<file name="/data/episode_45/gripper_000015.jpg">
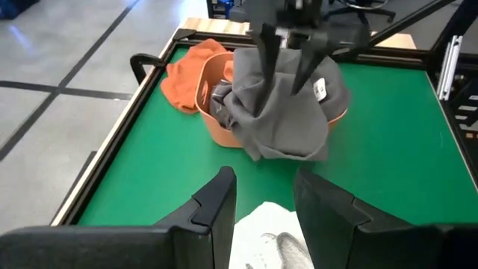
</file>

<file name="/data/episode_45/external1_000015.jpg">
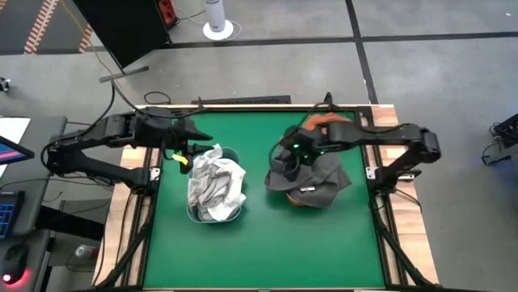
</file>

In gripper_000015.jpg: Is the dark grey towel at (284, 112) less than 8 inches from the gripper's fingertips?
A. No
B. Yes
A.
